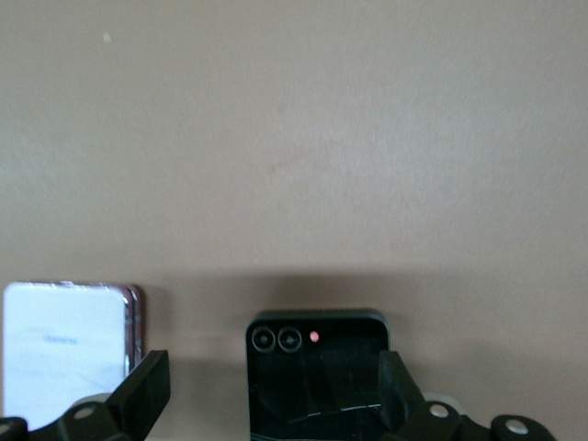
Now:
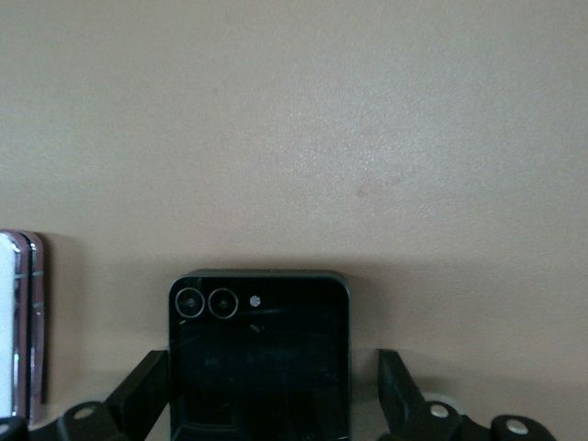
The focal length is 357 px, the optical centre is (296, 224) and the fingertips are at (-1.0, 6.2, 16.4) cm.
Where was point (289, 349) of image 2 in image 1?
[342, 371]
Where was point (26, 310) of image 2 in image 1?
[132, 345]
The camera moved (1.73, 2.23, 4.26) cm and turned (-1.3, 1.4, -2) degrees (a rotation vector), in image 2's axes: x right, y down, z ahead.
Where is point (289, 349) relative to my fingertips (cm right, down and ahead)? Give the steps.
In image 1: (342, 371)
Lens distortion: small
Corrected for the turn = (342, 371) rotated by (1.3, -1.4, 2) degrees = (328, 363)
Parallax in x = 328 - 289 = 39 px
Pixels from centre = 328 - 296 = 32 px
Depth = (focal length · move right - pixels from centre · move ahead) / parallax = (357 · 1.73 - 32 · 4.26) / 39 = (617.61 - 136.32) / 39 = 481.29 / 39 = 12.3 cm
Right of the camera = (x - centre x) · depth / focal length = (289 - 296) · 12.3 / 357 = -0.2 cm
Down from the camera = (y - centre y) · depth / focal length = (349 - 224) · 12.3 / 357 = 4.3 cm
Offset = (right, down, depth) - fingertips = (-0.2, 4.3, 12.3) - (-1.0, 6.2, 16.4) = (0.8, -1.9, -4.1) cm
Between the fingers? no
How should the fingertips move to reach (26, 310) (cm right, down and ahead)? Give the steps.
In image 1: (132, 345)
Lens distortion: small
Corrected for the turn = (132, 345) rotated by (1.3, -1.4, 2) degrees = (119, 331)
Parallax in x = 119 - 26 = 93 px
Pixels from centre = 119 - 296 = -177 px
Depth = (focal length · move right - pixels from centre · move ahead) / parallax = (357 · 1.73 - (-177) · 4.26) / 93 = (617.61 - (-754.02)) / 93 = 1371.63 / 93 = 14.7 cm
Right of the camera ≈ -11.3 cm
Down from the camera ≈ 3.6 cm
Offset = (right, down, depth) - fingertips = (-11.3, 3.6, 14.7) - (-1.0, 6.2, 16.4) = (-10.3, -2.6, -1.7) cm
Between the fingers? no
